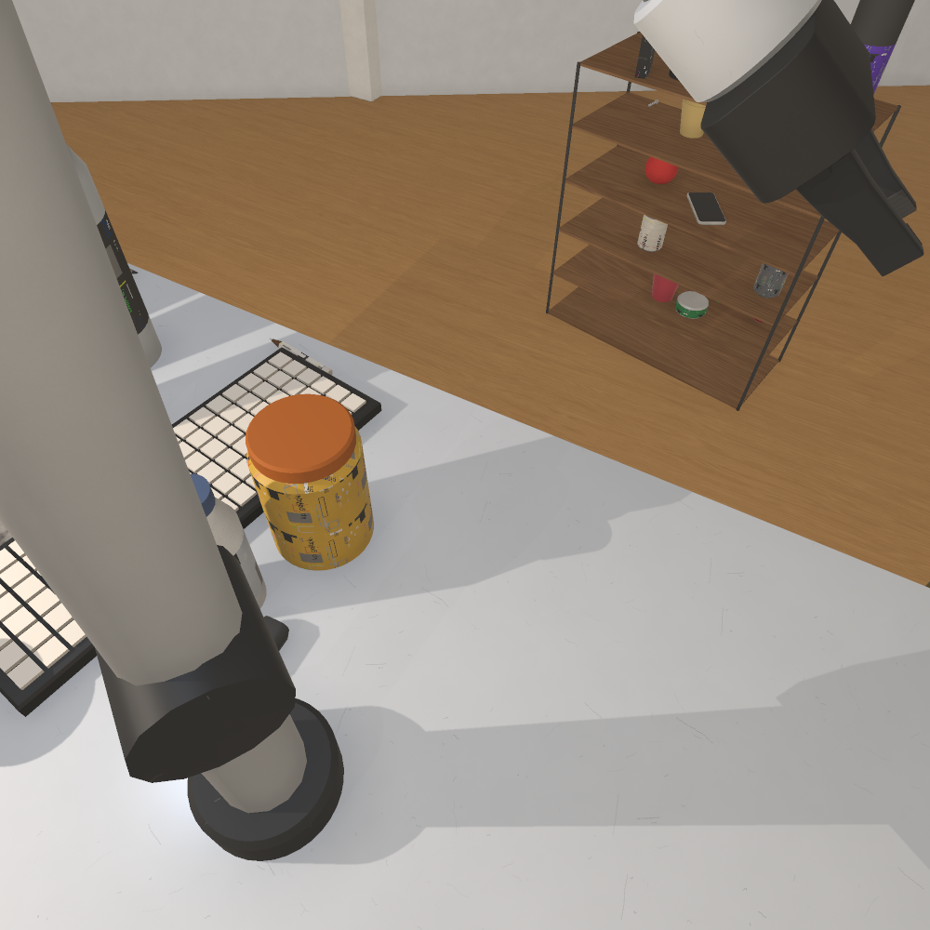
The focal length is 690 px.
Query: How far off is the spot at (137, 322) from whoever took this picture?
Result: 64.9 centimeters.
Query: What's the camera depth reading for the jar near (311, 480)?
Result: 45.5 centimeters.
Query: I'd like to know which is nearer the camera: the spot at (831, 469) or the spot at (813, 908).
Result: The spot at (813, 908).
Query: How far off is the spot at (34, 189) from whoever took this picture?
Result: 13.3 centimeters.
